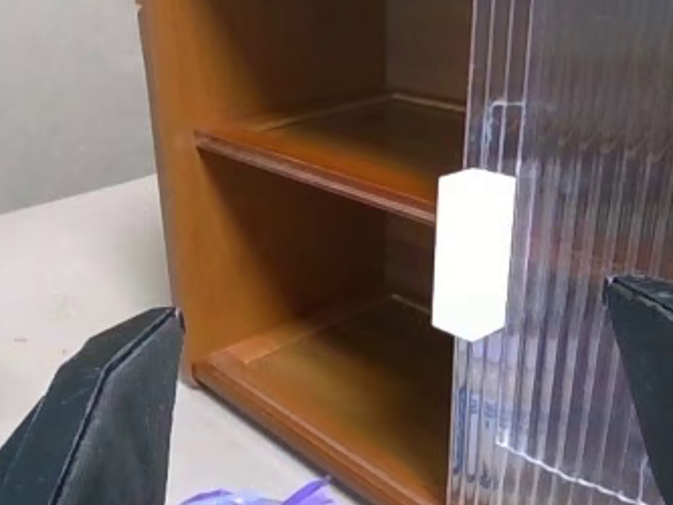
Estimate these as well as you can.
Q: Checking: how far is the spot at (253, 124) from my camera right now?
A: 44.0 cm
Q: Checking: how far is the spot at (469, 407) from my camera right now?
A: 30.9 cm
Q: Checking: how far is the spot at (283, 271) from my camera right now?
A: 49.9 cm
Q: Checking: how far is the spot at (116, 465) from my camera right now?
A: 8.1 cm
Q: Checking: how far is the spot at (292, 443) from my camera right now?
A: 40.5 cm
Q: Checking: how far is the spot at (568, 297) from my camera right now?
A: 26.4 cm
